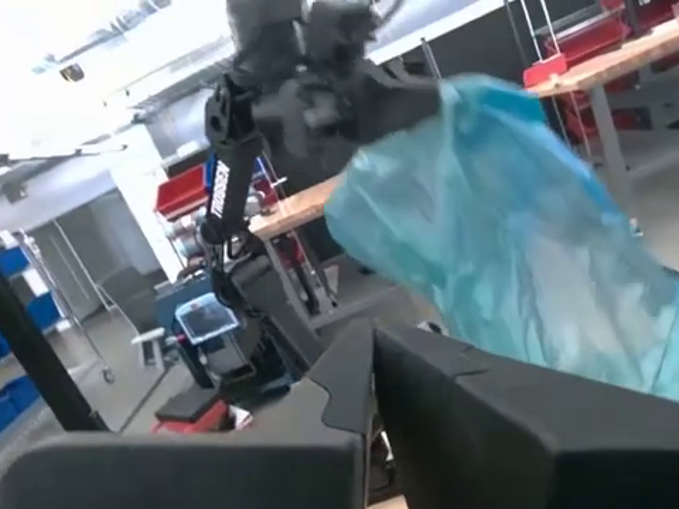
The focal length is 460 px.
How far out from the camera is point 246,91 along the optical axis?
1.446 feet

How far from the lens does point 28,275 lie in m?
4.151

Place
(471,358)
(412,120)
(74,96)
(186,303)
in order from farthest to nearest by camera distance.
1. (74,96)
2. (186,303)
3. (412,120)
4. (471,358)

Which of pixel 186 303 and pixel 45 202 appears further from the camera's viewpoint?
pixel 45 202

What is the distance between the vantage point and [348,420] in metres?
0.062

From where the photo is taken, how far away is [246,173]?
0.525 meters

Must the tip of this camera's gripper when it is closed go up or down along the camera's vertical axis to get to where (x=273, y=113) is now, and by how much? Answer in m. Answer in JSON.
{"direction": "up", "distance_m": 0.150}

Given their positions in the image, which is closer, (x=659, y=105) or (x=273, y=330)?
(x=273, y=330)

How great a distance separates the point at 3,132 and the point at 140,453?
5449 millimetres

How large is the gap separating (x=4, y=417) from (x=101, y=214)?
2.175 metres

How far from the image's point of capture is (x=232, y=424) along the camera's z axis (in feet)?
7.995

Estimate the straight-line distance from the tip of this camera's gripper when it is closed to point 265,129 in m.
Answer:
0.372

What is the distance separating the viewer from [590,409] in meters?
0.051

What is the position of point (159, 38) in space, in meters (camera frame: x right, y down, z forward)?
(-1.680, -2.005, 4.177)

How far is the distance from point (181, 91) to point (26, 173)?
1791 mm

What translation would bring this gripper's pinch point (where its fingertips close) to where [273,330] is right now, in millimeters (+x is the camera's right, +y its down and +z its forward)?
(-99, 86, 521)

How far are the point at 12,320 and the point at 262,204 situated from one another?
118.59 inches

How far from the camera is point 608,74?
2.519 meters

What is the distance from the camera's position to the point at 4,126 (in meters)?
4.221

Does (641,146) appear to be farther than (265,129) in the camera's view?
Yes

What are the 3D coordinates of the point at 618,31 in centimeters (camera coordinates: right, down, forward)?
(234.8, -187.6, 389.0)

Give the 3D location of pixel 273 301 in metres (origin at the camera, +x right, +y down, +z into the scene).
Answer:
(-0.092, 0.066, 0.634)

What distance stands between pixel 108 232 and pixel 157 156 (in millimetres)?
981

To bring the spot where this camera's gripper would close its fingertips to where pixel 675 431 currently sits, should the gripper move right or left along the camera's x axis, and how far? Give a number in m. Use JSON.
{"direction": "right", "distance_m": 0.025}

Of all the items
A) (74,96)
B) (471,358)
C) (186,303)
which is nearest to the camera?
(471,358)

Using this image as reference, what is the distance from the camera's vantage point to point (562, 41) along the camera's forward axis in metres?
4.147

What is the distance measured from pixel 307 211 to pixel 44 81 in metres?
3.304
